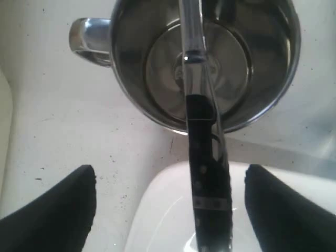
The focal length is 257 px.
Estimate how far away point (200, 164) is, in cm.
10.2
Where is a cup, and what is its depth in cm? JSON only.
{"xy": [157, 68], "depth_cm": 18.9}
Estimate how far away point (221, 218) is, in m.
0.101
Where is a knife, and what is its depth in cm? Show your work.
Pixel: (206, 158)
Opposite edges: (186, 127), (220, 124)
Apparent span = sqrt((220 - 186)**2 + (127 - 124)**2) = 34 px
Real span ~ 1.4 cm
Distance from the camera = focal length * real span / apparent span = 257 * 1.4 / 34 = 10.6 cm
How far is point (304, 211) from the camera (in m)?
0.079
